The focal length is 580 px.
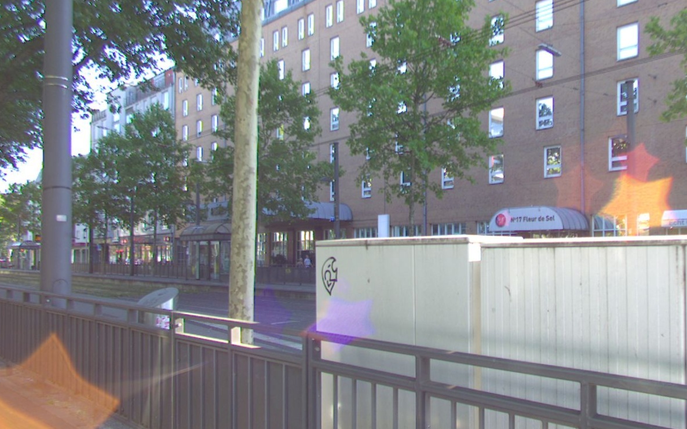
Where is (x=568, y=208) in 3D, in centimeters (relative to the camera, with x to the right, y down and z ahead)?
(1225, -37, 3025)

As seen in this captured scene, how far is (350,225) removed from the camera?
146ft

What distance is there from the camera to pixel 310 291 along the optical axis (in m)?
2.98

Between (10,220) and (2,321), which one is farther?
(10,220)

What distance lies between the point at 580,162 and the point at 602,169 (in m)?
1.39

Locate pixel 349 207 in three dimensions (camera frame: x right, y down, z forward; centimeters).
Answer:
(55, -51, 4470)

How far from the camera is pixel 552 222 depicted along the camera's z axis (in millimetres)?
27899

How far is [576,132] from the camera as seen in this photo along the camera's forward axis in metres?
30.2

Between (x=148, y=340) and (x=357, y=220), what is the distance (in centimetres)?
3424

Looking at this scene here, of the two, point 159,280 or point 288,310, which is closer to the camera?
point 288,310

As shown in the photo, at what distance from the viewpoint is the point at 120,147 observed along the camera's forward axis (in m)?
41.6

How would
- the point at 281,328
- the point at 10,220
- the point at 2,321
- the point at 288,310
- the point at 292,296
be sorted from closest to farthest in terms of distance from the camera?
the point at 2,321, the point at 281,328, the point at 288,310, the point at 292,296, the point at 10,220

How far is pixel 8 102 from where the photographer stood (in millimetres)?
21515

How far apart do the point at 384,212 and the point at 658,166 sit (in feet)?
63.9

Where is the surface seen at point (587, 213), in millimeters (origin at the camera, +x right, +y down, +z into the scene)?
(12923, -99, 29356)

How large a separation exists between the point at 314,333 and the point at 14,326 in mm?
6487

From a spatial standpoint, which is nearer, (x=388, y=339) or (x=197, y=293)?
(x=388, y=339)

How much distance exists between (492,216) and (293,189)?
11.9 meters

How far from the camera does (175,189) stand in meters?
41.0

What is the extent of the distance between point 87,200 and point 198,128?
2025 centimetres

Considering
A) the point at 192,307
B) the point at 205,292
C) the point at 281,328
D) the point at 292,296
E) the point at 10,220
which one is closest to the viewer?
the point at 281,328

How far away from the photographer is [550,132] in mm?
31477

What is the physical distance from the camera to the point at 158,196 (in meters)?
40.9
